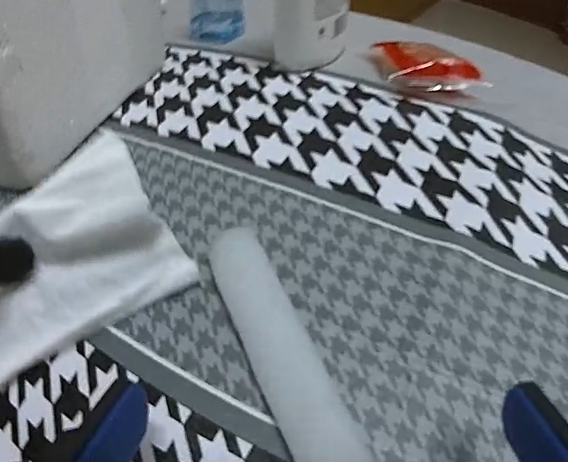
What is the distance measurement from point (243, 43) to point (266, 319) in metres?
0.283

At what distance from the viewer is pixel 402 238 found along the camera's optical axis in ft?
0.616

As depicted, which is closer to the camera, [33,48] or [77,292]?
[77,292]

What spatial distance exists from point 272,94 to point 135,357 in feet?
0.648

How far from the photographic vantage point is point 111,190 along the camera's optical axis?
148 mm

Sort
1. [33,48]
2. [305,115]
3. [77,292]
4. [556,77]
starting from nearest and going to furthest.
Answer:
[77,292] < [33,48] < [305,115] < [556,77]

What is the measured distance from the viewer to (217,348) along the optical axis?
0.152m

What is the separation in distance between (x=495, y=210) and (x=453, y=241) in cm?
3.7

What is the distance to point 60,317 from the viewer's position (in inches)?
6.00

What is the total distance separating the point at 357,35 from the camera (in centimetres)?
35.7

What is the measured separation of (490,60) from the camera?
1.094 ft

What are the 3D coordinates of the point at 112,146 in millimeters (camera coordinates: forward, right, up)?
(151, -65, 33)

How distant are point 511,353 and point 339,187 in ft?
0.374

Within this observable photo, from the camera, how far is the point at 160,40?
30.3 cm

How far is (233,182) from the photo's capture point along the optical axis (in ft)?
0.713

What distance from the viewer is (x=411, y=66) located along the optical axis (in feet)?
0.888

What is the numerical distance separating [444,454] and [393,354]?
4.2 centimetres

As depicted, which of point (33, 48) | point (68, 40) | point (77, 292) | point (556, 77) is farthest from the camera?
point (556, 77)

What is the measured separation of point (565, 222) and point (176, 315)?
0.652 feet

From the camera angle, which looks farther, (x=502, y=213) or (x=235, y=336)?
(x=502, y=213)

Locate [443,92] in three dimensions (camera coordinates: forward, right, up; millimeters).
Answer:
(283, 113, 102)

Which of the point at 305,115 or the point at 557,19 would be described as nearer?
the point at 305,115

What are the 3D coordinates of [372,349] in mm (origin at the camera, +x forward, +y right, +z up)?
(150, 32, -43)
